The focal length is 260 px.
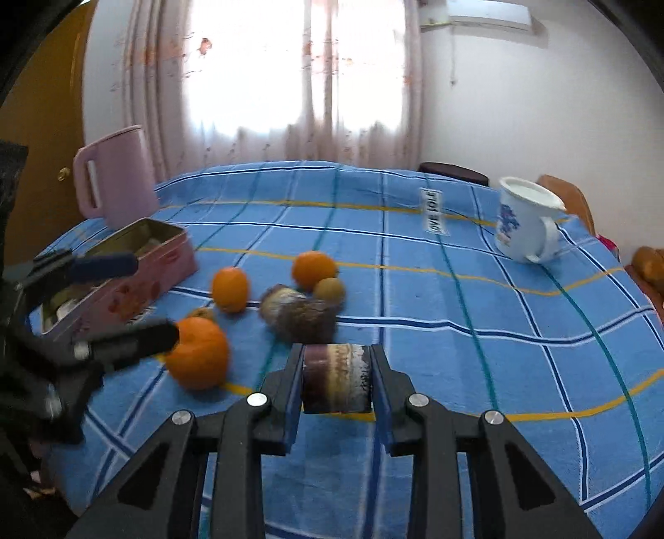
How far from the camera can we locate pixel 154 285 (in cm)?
20.9

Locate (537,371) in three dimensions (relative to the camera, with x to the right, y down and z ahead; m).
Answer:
(0.157, 0.066, 0.142)

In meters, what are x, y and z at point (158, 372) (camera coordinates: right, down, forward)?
(-0.129, 0.064, 0.146)

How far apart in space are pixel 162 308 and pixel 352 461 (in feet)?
0.694

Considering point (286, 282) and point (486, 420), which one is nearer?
point (486, 420)

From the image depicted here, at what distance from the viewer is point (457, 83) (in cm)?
157.4

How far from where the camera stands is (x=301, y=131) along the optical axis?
49.59 inches

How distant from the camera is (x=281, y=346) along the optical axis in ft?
0.580

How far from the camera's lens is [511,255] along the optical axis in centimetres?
28.3

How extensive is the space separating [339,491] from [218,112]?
4.328 ft

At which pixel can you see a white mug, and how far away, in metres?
(523,226), 0.249 metres

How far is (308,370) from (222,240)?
0.268 meters

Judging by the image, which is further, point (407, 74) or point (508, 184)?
point (407, 74)

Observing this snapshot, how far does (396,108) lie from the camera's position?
5.609 feet

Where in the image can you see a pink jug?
(116, 176)

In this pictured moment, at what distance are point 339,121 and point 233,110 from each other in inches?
28.60

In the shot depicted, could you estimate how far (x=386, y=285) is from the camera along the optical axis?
228mm

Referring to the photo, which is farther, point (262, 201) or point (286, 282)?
point (262, 201)

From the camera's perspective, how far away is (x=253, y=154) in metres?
1.162
